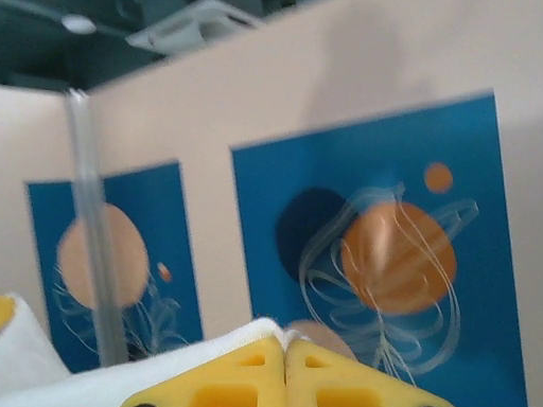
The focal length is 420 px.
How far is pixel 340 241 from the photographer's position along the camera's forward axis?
0.63 metres

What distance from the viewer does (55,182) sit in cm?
87.3

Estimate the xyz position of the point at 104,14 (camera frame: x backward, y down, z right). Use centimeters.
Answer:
(-320.2, -144.0, -126.9)

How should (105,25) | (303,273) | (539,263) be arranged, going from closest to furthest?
(539,263) < (303,273) < (105,25)

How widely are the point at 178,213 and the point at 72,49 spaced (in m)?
3.73

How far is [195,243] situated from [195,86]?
289mm

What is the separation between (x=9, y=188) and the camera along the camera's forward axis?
802 mm

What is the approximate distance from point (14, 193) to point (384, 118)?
0.70m

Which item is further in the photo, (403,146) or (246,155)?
(246,155)

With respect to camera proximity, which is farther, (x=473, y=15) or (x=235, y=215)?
(x=235, y=215)

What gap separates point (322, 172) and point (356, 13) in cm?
23.0

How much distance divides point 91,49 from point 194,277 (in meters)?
3.69

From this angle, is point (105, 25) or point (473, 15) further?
point (105, 25)

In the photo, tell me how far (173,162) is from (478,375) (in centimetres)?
61.6

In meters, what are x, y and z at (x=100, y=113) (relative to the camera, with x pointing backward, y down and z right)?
(-0.915, -0.195, -0.372)

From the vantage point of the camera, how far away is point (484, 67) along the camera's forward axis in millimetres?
503

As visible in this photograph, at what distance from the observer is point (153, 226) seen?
85.3 centimetres

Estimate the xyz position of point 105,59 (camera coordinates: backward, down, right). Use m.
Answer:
(-3.726, -1.271, -1.468)

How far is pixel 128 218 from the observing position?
2.931ft

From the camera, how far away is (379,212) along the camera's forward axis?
0.59 m

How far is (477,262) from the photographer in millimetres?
524

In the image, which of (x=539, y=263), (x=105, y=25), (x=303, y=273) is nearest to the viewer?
(x=539, y=263)

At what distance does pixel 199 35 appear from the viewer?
3277 mm
